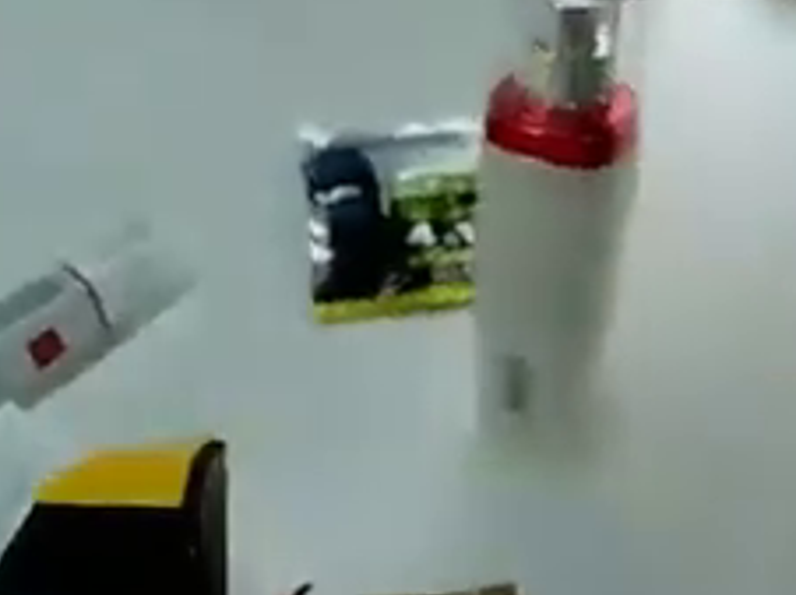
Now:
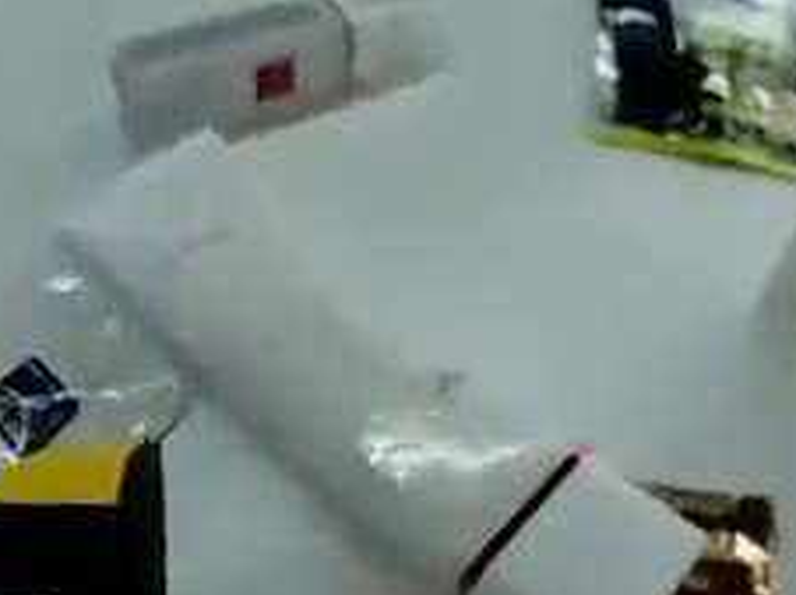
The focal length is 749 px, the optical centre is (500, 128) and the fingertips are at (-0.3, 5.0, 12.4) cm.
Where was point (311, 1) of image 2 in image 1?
[57, 275]
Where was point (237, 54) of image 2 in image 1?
[12, 336]
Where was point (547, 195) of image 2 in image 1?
[286, 382]
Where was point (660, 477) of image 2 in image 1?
[405, 590]
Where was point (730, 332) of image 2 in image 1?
[457, 451]
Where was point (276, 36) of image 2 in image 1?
[36, 314]
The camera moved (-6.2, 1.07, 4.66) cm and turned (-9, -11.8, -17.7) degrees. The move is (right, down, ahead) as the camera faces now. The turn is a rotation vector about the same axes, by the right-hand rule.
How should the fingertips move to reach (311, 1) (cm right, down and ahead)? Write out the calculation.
In image 1: (57, 275)
Lens distortion: too large to triangulate
Estimated depth ≈ 25.8 cm
Right of the camera ≈ -6.7 cm
Down from the camera ≈ -4.5 cm
From the fingertips = (right, down, depth) - fingertips = (-6.7, -4.5, 25.8) - (-0.3, 5.0, 12.4) = (-6.4, -9.5, 13.4) cm
Between the fingers? no
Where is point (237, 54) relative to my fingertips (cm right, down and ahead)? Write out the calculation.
In image 1: (12, 336)
Lens distortion: too large to triangulate
Estimated depth ≈ 23.2 cm
Right of the camera ≈ -8.5 cm
Down from the camera ≈ -2.4 cm
From the fingertips = (right, down, depth) - fingertips = (-8.5, -2.4, 23.2) - (-0.3, 5.0, 12.4) = (-8.2, -7.4, 10.8) cm
Between the fingers? no
